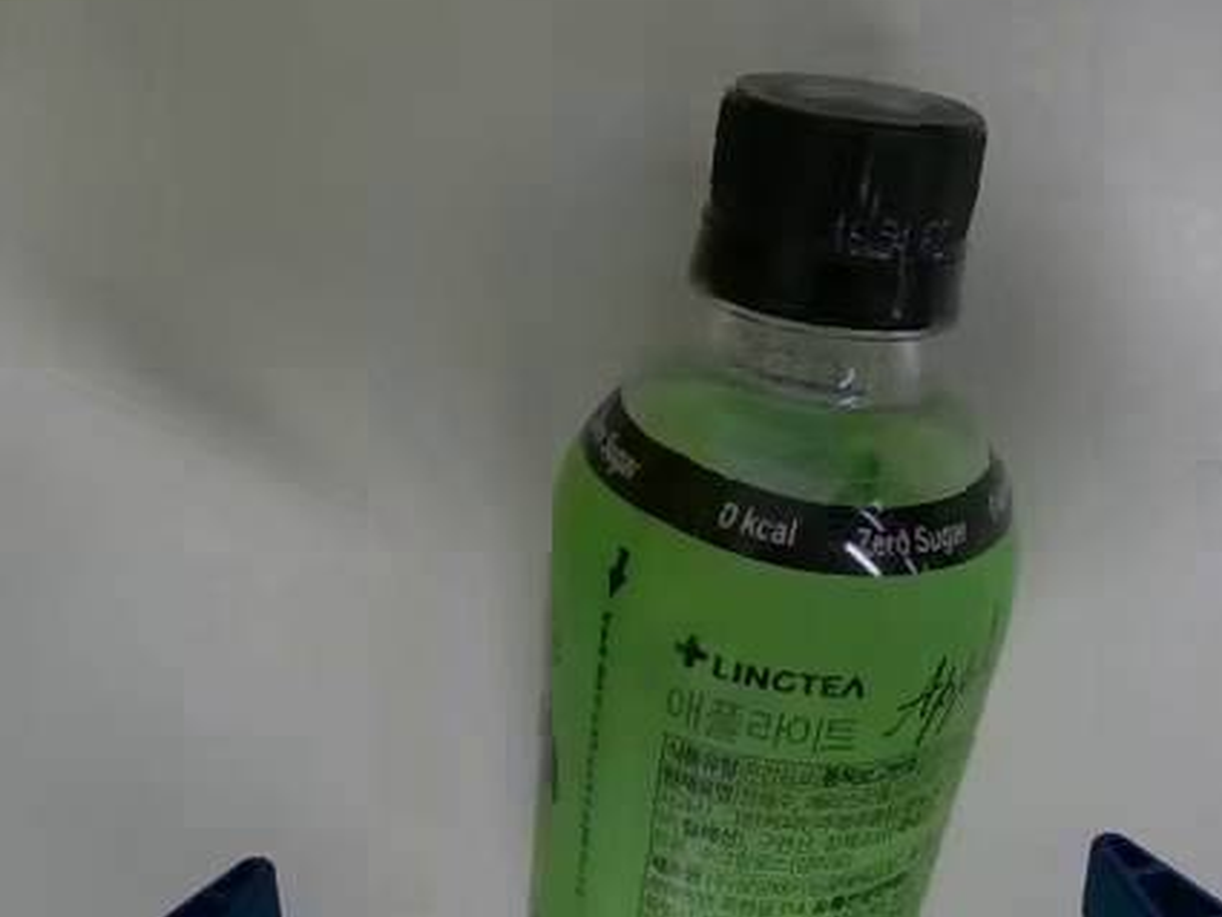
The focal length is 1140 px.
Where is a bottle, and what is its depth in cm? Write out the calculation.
Position in the image: (766, 840)
Opposite edges: (549, 676), (985, 702)
Apparent size = sqrt((985 - 549)**2 + (702 - 676)**2) = 437 px
True size ~ 5.5 cm
Depth = focal length * true size / apparent size = 1140 * 5.5 / 437 = 14.3 cm
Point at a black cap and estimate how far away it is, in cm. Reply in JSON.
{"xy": [846, 199], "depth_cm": 11.4}
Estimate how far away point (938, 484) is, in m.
0.128
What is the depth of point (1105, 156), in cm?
14.8
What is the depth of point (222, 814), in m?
0.258
